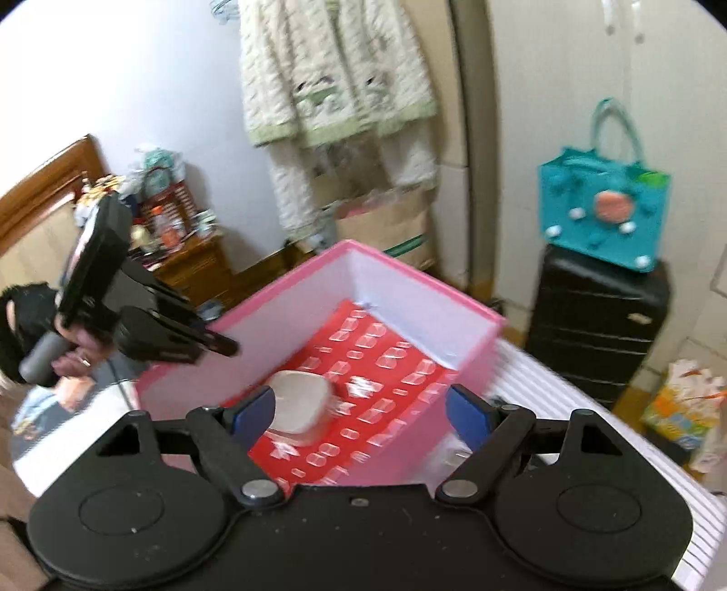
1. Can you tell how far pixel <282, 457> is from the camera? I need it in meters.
Approx. 0.300 meters.
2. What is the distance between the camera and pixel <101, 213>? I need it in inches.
Approx. 6.6 inches.
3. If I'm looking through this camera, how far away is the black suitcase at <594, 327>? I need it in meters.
Approx. 0.668 meters.
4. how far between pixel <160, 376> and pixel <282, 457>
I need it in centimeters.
Approx. 14.6 centimeters.
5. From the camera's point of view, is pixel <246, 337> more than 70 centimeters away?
No.
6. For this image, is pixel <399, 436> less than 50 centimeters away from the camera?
Yes.
